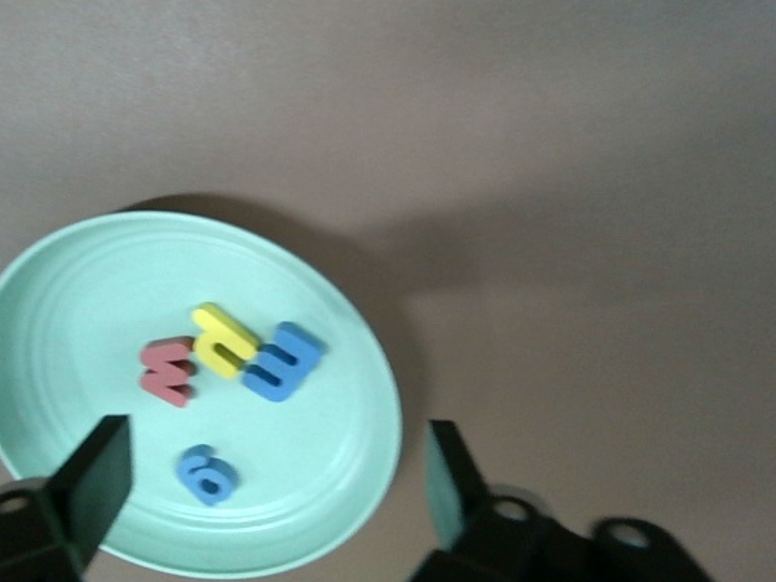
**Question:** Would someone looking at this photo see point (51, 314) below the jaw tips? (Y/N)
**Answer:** N

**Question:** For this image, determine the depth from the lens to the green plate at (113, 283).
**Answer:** 26.4 cm

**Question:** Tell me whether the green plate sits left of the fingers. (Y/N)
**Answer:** Y

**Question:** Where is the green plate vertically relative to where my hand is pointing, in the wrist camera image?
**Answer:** 3.3 cm up

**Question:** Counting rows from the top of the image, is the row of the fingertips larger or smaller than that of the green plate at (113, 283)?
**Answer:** larger

